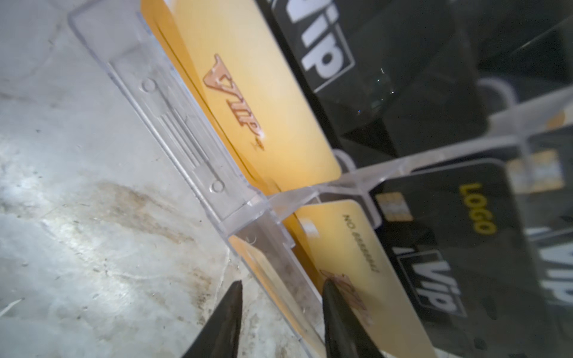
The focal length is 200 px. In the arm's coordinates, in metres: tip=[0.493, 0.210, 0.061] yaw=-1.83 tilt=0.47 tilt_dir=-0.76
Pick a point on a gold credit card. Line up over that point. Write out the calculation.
Gold credit card: pixel (349, 257)
Where the gripper would land: (267, 255)
Gap right in the picture ≈ 0.022 m
Gap up in the picture ≈ 0.022 m
Picture right, in the arm's axes = (cos(yaw), sin(yaw)) = (cos(-1.83), sin(-1.83)) = (-0.256, -0.967)
Picture up, in the arm's axes = (-sin(yaw), cos(yaw)) = (0.967, -0.256)
Move = gap right · picture right + gap up · picture up = 0.022 · (-0.256, -0.967) + 0.022 · (0.967, -0.256) = (0.016, -0.027) m
Target = tip + move = (0.493, 0.210) + (0.016, -0.027) = (0.509, 0.183) m
Length of the move = √(0.016² + (-0.027)²) = 0.031 m
Lined up already (within 0.02 m)? 0.031 ≥ 0.02, so no
